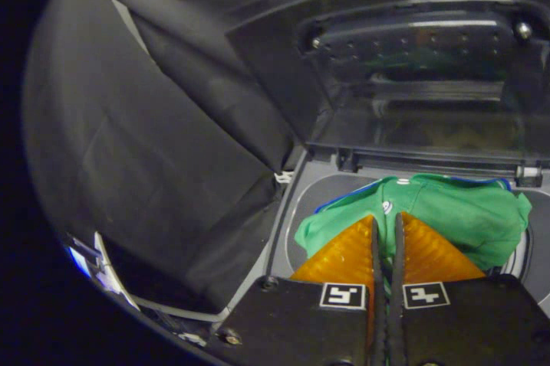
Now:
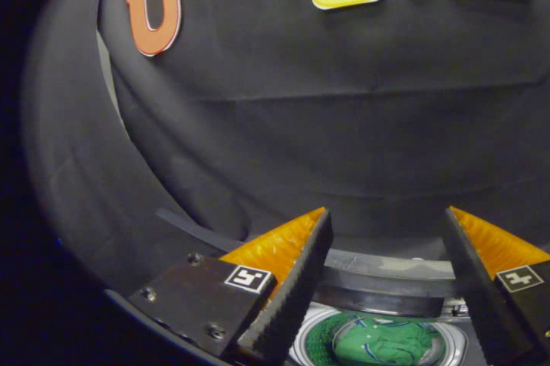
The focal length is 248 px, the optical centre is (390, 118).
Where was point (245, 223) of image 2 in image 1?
[289, 133]
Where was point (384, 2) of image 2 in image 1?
out of view
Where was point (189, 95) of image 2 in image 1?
[219, 11]
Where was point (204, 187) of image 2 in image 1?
[244, 103]
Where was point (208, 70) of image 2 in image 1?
out of view
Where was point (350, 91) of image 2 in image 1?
out of view
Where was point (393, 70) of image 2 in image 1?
out of view
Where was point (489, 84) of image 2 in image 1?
out of view
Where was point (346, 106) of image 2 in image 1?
out of view
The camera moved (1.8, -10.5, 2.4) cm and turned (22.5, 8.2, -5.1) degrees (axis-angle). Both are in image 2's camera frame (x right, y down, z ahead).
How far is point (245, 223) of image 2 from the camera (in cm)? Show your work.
In image 1: (289, 133)
Lens distortion: too large to triangulate
Depth: about 78.0 cm
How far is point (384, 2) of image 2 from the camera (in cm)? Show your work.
In image 1: out of view, so can't triangulate
Depth: about 33.7 cm
